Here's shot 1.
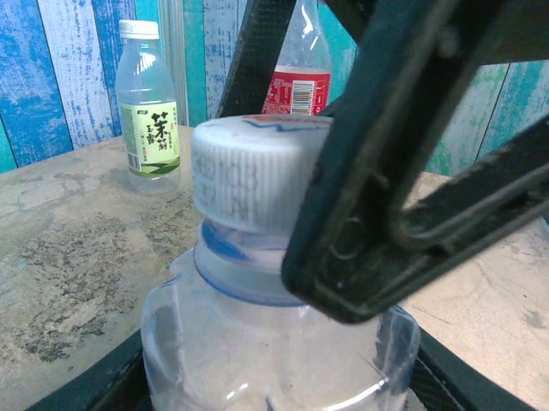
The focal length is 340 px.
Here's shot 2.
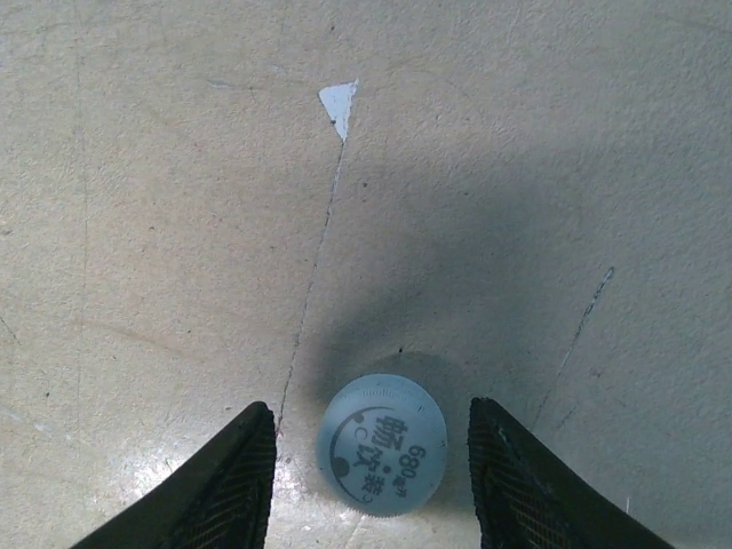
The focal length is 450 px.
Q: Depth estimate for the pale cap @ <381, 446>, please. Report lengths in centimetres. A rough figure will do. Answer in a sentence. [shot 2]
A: The camera sees the pale cap @ <381, 446> at a depth of 10 cm.
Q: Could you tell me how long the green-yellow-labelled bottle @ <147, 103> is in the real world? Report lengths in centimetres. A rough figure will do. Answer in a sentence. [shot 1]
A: In real life, the green-yellow-labelled bottle @ <147, 103> is about 19 cm long.
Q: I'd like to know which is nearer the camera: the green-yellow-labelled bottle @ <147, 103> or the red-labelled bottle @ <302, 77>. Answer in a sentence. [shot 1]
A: Of the green-yellow-labelled bottle @ <147, 103> and the red-labelled bottle @ <302, 77>, the camera is closer to the red-labelled bottle.
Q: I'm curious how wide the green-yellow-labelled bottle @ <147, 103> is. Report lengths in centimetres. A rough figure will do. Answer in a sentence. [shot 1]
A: The green-yellow-labelled bottle @ <147, 103> measures 6 cm across.
